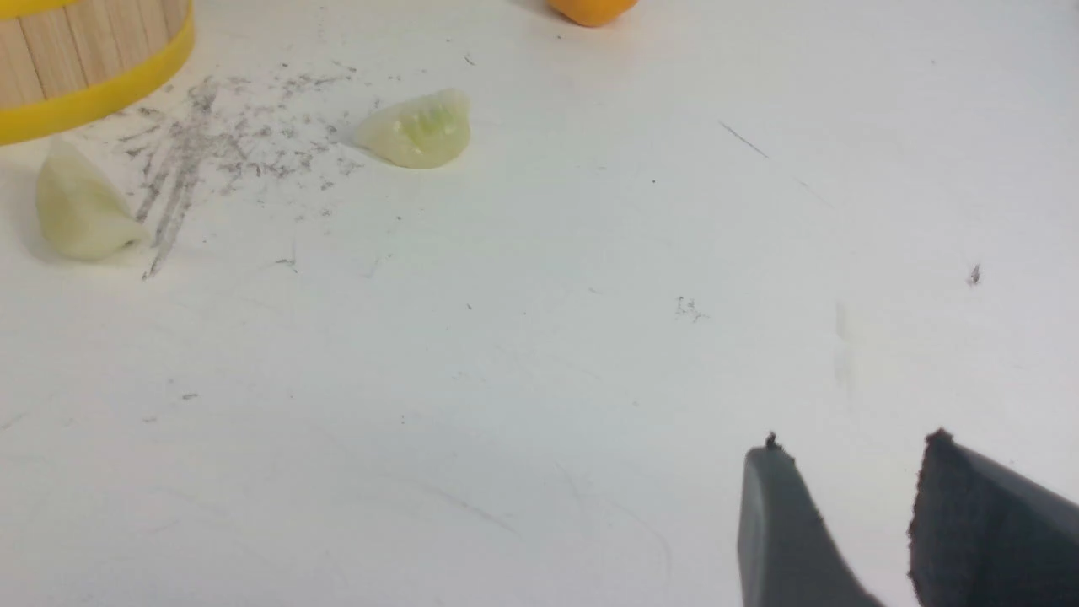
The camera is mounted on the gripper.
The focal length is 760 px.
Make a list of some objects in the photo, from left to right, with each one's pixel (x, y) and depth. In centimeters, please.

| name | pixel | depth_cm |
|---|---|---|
| wooden steamer basket | [65, 64] | 32.4 |
| white dumpling | [82, 215] | 27.3 |
| white dumpling | [429, 131] | 35.1 |

